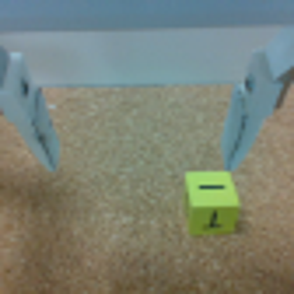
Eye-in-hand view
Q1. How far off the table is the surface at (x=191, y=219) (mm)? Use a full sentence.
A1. Measured up from the table, the surface at (x=191, y=219) is at 20 millimetres.

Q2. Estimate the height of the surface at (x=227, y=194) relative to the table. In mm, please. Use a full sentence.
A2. The surface at (x=227, y=194) is 34 millimetres above the table.

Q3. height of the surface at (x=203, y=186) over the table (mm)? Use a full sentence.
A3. The surface at (x=203, y=186) is 34 millimetres above the table.

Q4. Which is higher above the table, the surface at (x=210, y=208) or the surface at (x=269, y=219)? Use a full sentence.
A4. Of the surface at (x=210, y=208) and the surface at (x=269, y=219), the surface at (x=210, y=208) is higher.

